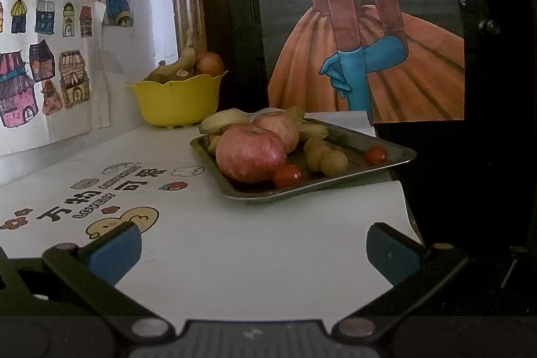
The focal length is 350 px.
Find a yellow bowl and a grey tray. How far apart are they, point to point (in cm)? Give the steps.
Yellow bowl: at (175, 103), depth ≈ 66.7 cm
Grey tray: at (344, 139), depth ≈ 45.8 cm
Offset across the image ≈ 28.0 cm
Depth offset = 66.7 − 45.8 = 20.9 cm
Straight-line distance = √(offset across the image² + depth offset²) = √(28.0² + 20.9²) = 34.9 cm
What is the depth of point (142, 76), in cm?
79.8
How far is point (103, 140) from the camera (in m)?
0.638
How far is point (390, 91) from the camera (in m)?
0.943
